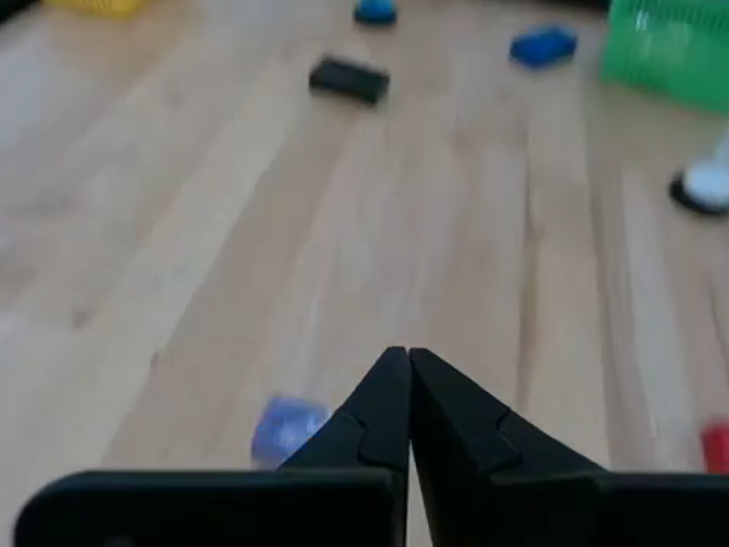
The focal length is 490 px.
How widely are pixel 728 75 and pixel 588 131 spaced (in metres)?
0.13

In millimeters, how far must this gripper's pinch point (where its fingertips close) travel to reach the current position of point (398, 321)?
171

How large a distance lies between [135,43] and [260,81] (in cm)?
13.0

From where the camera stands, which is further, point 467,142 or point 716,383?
point 467,142

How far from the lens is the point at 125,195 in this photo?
32.6 centimetres

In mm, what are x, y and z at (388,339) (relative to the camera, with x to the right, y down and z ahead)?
(13, 37, 272)

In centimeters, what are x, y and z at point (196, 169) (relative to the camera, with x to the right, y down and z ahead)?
(-11.9, -7.3, 34.6)

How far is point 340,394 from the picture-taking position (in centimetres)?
25.0

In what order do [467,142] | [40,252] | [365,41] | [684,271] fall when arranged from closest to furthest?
[40,252], [684,271], [467,142], [365,41]

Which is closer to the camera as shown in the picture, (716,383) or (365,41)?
(716,383)

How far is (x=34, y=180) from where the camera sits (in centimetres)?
32.9

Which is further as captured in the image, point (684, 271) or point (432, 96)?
point (432, 96)

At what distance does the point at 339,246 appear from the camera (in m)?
0.31

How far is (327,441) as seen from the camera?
6.5 centimetres

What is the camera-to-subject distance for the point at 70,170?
1.105 ft

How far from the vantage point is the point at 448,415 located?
0.07 meters

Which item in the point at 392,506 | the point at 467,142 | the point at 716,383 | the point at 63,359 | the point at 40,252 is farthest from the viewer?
the point at 467,142

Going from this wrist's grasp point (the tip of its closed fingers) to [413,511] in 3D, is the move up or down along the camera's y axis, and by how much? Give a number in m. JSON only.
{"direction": "down", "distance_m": 0.086}

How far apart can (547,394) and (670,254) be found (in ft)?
0.49

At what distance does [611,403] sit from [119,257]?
0.953ft

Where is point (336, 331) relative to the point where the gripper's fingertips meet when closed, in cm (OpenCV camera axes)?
(-2.5, 1.2, 16.3)

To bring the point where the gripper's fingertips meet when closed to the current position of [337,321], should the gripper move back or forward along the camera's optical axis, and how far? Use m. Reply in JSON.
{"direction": "forward", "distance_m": 0.167}

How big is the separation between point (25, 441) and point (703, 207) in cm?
43.9

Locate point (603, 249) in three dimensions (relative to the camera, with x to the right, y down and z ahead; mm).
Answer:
(159, -16, 328)

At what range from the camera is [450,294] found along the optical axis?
295 mm

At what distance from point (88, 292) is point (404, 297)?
18.1cm

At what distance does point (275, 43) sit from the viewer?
462mm
